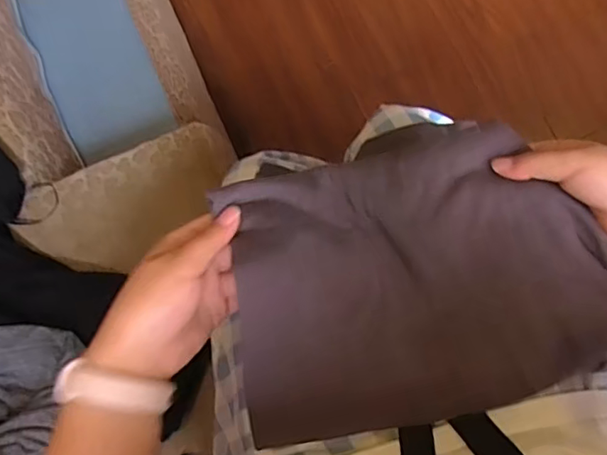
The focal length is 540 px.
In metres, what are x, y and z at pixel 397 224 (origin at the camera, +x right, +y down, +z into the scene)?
(0.067, -0.002, 0.373)

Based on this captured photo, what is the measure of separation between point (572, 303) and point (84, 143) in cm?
72.5

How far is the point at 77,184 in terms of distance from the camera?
0.653 meters

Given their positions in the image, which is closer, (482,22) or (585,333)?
(585,333)

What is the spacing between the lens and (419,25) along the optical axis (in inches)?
39.39

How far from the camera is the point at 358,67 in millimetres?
1023

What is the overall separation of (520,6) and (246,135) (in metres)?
0.573

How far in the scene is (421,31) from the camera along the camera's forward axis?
0.998 meters

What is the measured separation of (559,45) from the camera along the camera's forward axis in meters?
0.955

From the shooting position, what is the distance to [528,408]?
1.179 ft

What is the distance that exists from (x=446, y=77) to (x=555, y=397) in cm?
73.1

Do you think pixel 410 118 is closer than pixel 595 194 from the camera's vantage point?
No

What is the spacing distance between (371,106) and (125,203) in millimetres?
544

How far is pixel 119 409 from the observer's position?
31.5 centimetres

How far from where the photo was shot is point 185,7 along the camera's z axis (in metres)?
1.086

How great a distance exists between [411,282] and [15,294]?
48.4 centimetres

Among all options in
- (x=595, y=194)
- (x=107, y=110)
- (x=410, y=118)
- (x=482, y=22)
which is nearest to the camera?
(x=595, y=194)

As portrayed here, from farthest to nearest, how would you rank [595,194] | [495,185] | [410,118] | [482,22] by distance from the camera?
[482,22]
[410,118]
[495,185]
[595,194]

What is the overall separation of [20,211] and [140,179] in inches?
5.65

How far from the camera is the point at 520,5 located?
971 mm

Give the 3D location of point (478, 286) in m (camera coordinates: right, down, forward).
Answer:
(0.118, 0.040, 0.352)

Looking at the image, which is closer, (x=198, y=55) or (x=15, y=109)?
(x=15, y=109)

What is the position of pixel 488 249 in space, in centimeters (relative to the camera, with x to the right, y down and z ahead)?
(12.8, 1.5, 35.7)
